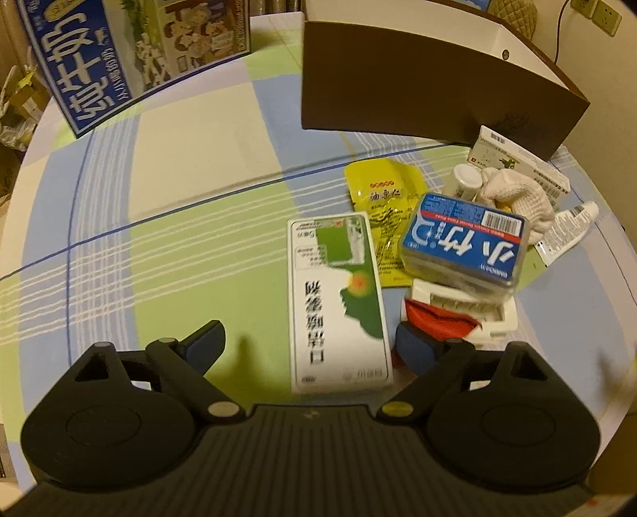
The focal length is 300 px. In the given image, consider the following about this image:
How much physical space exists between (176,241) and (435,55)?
26.8 cm

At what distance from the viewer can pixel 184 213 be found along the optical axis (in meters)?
0.23

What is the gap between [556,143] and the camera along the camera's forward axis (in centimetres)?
26.7

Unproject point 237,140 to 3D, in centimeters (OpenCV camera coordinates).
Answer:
(-7.4, -11.2, 27.4)

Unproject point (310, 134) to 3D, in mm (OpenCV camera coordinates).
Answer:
(-1, -118, 282)

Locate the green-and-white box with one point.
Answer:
[338,302]

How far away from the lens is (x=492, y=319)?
17.6cm

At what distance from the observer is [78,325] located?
0.18 meters

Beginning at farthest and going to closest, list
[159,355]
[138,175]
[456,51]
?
[138,175] > [456,51] > [159,355]

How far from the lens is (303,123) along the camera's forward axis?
277mm

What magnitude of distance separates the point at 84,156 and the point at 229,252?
0.24 m

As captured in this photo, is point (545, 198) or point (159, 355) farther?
point (545, 198)

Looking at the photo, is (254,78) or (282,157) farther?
(254,78)

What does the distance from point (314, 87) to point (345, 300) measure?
0.19m

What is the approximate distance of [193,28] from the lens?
27.2 centimetres

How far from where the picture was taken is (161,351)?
8.5 centimetres

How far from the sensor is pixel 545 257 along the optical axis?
0.742ft

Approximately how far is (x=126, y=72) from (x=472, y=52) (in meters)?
0.38

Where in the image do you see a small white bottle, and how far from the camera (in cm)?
(466,179), 20.7 cm

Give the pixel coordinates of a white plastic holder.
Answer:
(461, 309)

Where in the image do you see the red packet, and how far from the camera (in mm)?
[437,315], 145 mm
